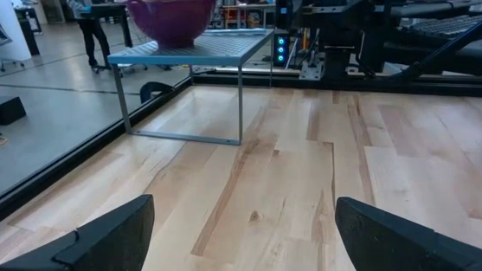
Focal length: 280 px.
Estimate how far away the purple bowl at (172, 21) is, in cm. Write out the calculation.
Physical size ≈ 13.7 cm
Edges: (136, 24), (207, 24)
Size in pixels = 207 - 136 = 71 px
Distance = focal length * physical size / size in pixels = 280 * 13.7 / 71 = 54.0 cm
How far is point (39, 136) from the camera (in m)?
2.10
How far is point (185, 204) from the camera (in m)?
0.42
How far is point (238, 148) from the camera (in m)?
0.54
